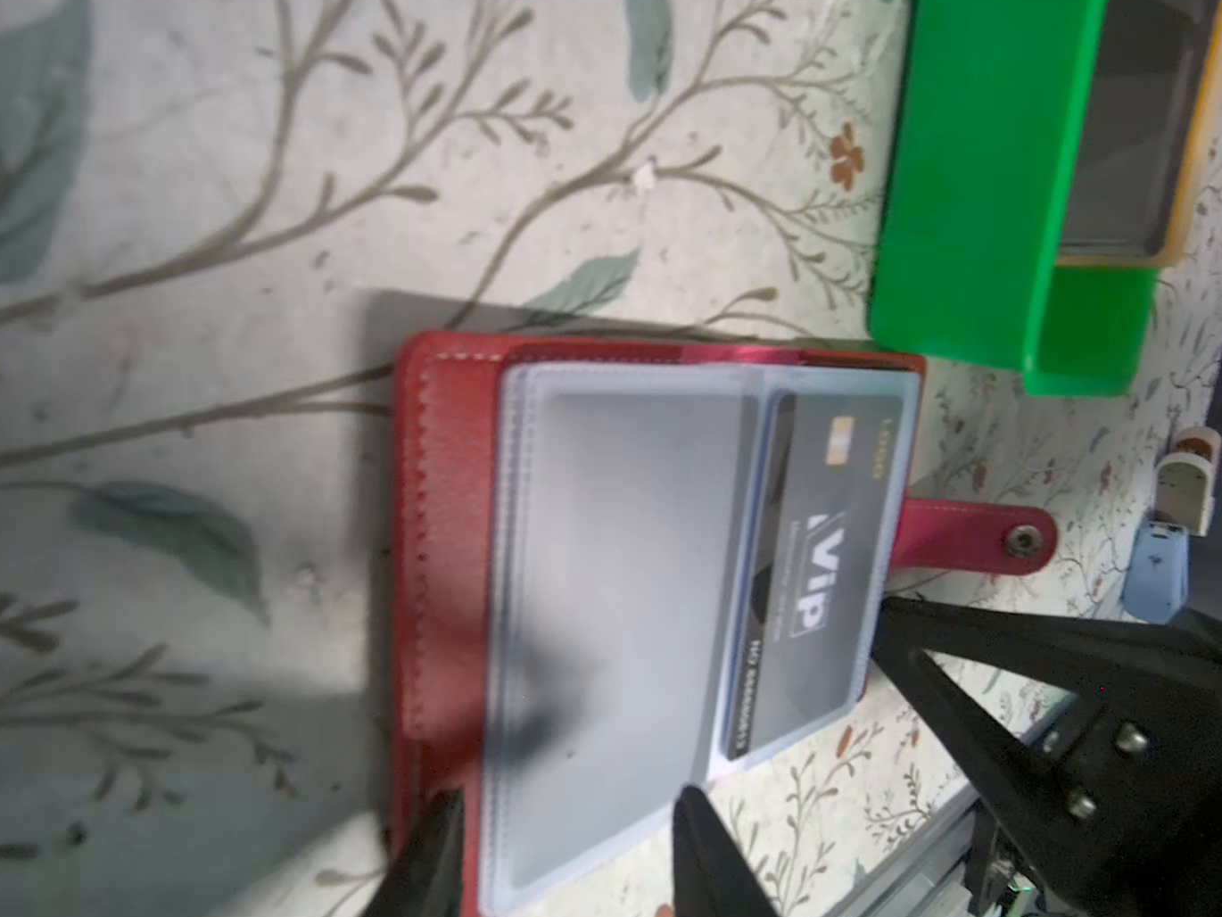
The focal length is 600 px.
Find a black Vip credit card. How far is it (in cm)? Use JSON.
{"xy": [829, 433], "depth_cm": 14.2}
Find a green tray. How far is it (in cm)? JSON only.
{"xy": [972, 293], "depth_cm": 13.4}
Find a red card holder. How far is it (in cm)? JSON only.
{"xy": [449, 367], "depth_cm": 8.5}
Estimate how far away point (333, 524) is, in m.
0.089
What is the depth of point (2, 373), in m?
0.065
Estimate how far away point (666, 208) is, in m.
0.114
